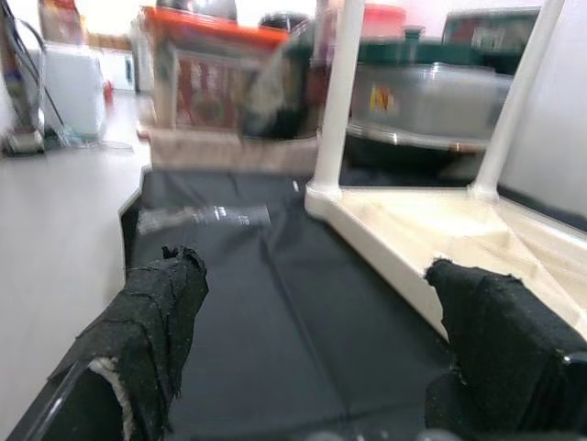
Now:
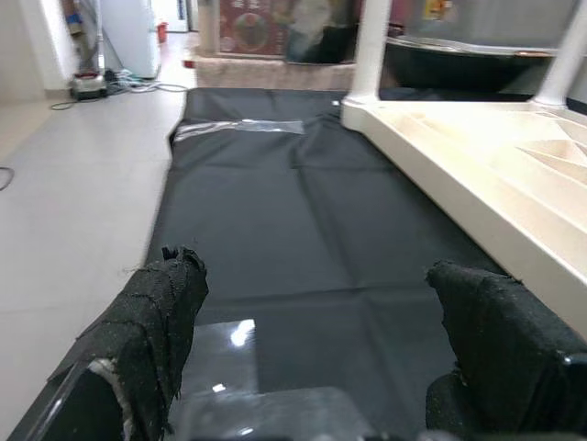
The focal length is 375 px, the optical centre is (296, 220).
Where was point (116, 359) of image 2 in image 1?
on the gripper
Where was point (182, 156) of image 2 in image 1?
[146, 248]
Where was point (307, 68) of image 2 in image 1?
[262, 146]
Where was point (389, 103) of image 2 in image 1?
[349, 191]
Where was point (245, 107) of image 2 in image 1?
[207, 191]
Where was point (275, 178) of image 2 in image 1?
[248, 277]
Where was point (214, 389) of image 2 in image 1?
out of view
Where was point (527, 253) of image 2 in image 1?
hidden
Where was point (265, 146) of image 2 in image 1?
[233, 238]
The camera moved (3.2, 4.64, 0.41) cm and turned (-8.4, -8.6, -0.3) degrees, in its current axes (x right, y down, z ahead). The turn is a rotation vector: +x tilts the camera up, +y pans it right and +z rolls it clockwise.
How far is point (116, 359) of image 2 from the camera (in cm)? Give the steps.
In image 1: it moves with the camera, so can't triangulate
Depth by eye ≈ 6.0 cm
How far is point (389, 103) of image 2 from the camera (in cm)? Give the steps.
In image 1: (349, 191)
Lens distortion: small
Corrected for the turn = (349, 191) rotated by (8.4, 8.6, 0.3) degrees = (410, 133)
Shift in y = 133 - 103 = 30 px
Pixels from centre = 133 - 220 = -87 px
Depth = (focal length × move down - pixels from centre × move ahead) / shift = (375 × 4.64 - (-87) × 0.41) / 30 = (1740 - (-35.67)) / 30 = 1775.67 / 30 = 59.2 cm
